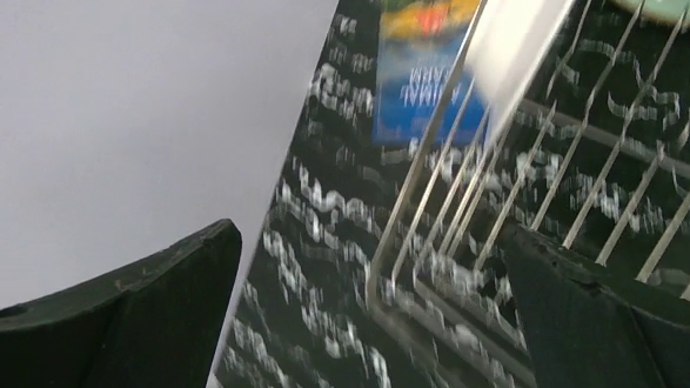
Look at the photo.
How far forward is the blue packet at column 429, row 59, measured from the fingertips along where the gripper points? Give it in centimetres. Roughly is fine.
Something like 33 centimetres.
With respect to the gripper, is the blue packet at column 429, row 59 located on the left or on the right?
Right, as far as I can tell.
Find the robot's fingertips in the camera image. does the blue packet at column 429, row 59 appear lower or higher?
The blue packet at column 429, row 59 is higher in the camera image.
